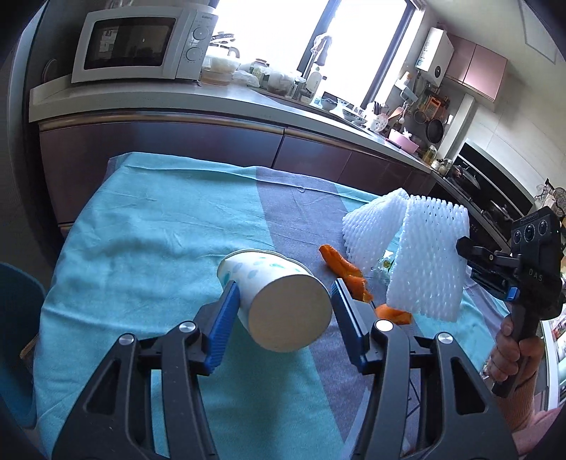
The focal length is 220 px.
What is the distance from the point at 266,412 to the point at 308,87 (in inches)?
50.64

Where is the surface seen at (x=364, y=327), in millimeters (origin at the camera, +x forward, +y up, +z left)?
(76, -39, -31)

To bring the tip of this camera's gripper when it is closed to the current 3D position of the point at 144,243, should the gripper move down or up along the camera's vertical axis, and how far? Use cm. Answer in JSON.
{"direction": "up", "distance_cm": 2.1}

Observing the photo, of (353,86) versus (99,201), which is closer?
(99,201)

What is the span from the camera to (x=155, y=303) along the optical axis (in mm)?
148

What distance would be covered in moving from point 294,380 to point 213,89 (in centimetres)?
72.1

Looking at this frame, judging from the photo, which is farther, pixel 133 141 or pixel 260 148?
pixel 260 148

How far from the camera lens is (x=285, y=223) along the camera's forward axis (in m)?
0.295

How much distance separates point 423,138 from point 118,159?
227.5cm

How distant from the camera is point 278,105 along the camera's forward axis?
24.37 inches

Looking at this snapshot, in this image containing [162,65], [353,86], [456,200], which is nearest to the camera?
[162,65]

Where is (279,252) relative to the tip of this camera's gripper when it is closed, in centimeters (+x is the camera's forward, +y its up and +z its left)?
(12.0, 0.9, 0.6)

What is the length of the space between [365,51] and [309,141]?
1.274 metres

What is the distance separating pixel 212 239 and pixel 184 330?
16.1 centimetres

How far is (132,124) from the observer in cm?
37.6

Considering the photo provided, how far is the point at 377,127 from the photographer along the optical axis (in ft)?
4.621

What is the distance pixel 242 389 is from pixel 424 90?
2362mm

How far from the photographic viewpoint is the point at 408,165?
1158mm

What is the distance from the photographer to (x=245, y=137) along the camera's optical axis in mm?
567

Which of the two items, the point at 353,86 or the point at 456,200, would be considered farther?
the point at 353,86

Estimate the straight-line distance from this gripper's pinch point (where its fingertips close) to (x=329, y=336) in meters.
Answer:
0.097

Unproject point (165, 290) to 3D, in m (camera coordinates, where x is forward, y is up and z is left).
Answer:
(0.160, -0.052, 0.101)

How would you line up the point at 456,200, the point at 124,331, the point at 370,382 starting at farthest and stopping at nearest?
the point at 456,200 → the point at 370,382 → the point at 124,331

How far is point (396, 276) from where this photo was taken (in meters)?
0.184

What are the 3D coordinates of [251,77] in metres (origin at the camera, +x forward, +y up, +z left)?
(0.854, 0.725, 0.162)

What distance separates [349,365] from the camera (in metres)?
0.167

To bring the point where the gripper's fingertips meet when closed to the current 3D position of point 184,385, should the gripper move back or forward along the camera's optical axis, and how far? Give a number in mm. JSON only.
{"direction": "back", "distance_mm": 84}
